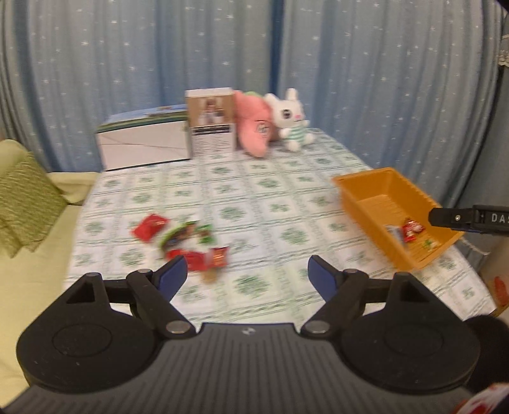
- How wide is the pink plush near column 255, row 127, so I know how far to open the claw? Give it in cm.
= 10.9
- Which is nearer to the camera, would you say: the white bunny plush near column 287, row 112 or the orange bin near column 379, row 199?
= orange bin
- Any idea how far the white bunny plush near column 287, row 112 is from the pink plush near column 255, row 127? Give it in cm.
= 10.4
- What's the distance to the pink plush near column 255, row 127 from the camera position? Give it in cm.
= 68.5
